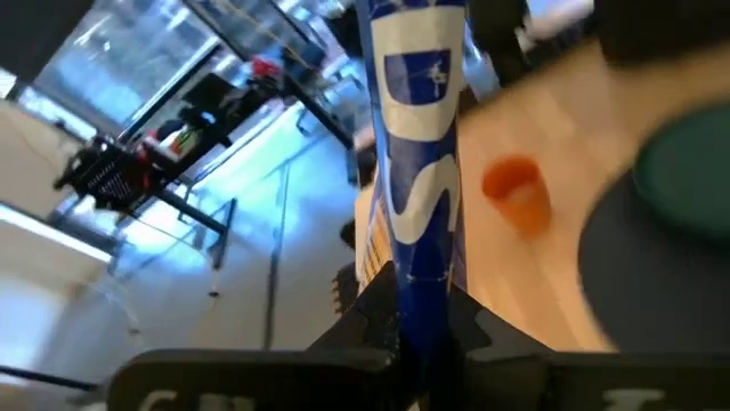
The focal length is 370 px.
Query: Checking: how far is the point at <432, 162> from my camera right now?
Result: approx. 6.2 cm
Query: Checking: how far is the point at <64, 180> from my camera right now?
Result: approx. 202.8 cm
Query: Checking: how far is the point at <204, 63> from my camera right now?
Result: approx. 338.8 cm
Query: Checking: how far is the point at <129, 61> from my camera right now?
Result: approx. 326.2 cm
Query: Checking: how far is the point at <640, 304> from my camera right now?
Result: approx. 40.3 cm
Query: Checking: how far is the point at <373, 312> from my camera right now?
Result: approx. 7.2 cm
